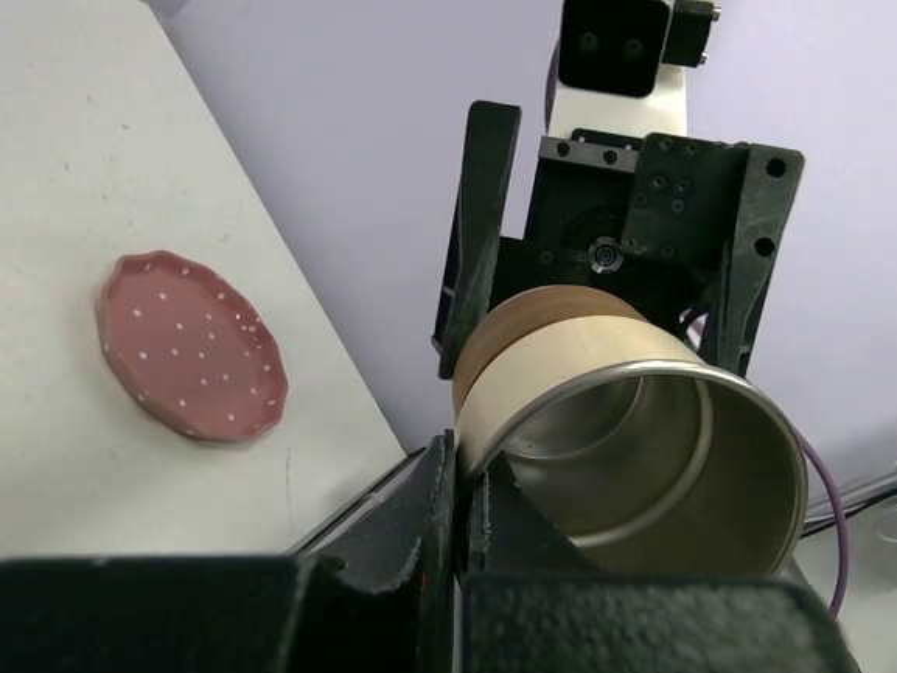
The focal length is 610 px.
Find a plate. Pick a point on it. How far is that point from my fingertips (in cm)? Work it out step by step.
Where the fingertips would meet: pixel (471, 449), depth ~ 14.9 cm
Plate: pixel (188, 345), depth ~ 55.8 cm
Ahead = object depth - fingertip depth = 55.8 - 14.9 = 40.9 cm
Right of the fingertips ~ -27.7 cm
Down from the fingertips ~ -4.6 cm
Distance = sqrt(ahead**2 + right**2 + down**2) = sqrt(40.9**2 + (-27.7)**2 + (-4.6)**2) = 49.6 cm
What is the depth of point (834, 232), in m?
0.740
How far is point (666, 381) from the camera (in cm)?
17.5
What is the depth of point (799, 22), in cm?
70.2
